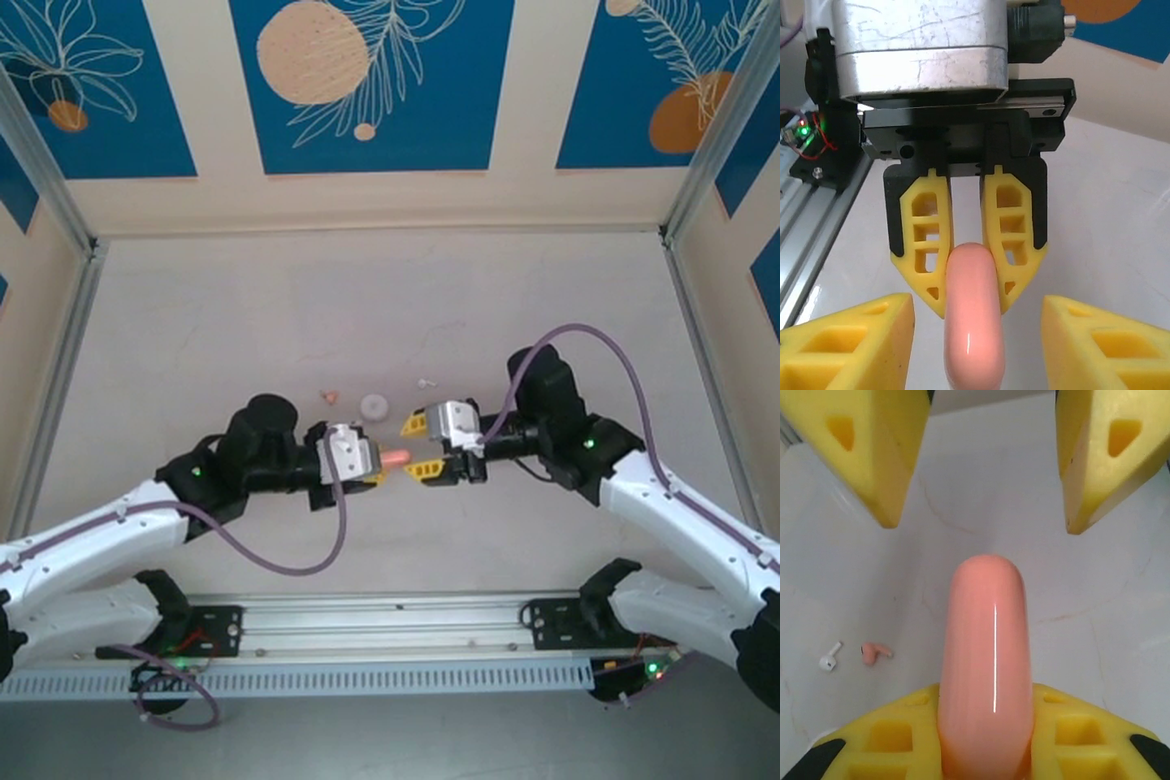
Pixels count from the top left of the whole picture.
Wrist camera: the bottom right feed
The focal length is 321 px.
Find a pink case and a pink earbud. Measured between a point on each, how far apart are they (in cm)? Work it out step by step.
Pink case: at (986, 659), depth ≈ 6.4 cm
Pink earbud: at (874, 650), depth ≈ 31.6 cm
Difference in the image plane ≈ 11.9 cm
Depth difference = 31.6 - 6.4 = 25.2 cm
Distance = √(difference in the image plane² + depth difference²) = √(11.9² + 25.2²) = 27.9 cm
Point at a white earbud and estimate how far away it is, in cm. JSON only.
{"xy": [829, 659], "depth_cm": 32.3}
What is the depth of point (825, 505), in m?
0.515
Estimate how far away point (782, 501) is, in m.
0.563
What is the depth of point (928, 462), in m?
0.506
